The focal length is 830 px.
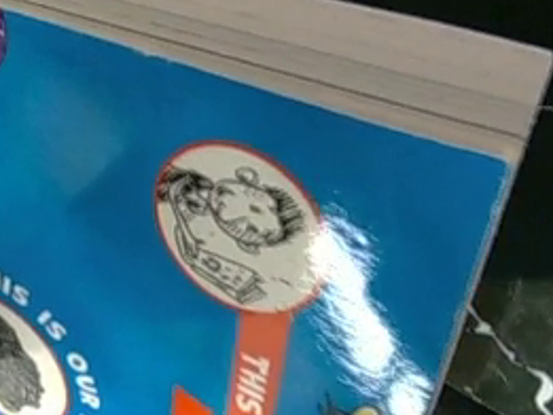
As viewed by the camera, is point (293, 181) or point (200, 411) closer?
point (293, 181)

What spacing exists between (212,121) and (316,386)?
0.037 meters

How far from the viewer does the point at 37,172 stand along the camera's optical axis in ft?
0.361

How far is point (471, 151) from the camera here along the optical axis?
0.084 meters

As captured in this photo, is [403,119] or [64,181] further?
[64,181]

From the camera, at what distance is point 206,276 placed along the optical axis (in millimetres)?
106

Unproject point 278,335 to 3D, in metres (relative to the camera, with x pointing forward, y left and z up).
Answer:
(0.106, 0.000, -0.016)

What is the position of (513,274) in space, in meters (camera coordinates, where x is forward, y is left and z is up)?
(0.159, -0.043, -0.013)

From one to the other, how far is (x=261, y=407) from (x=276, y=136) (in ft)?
0.136

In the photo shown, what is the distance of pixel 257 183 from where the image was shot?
0.315 ft

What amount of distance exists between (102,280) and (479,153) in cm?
5.6

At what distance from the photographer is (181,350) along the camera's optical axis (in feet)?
0.378

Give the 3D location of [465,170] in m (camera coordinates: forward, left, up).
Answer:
(0.085, -0.018, 0.003)

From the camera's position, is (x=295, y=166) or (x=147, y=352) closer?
(x=295, y=166)

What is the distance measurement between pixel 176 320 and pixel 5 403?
0.051 meters

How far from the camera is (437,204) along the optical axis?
0.088 metres

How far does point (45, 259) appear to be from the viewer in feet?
0.387

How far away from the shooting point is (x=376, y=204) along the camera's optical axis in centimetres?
9.1

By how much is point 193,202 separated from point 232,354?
0.076 ft

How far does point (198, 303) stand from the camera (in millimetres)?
109

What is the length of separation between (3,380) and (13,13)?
69mm
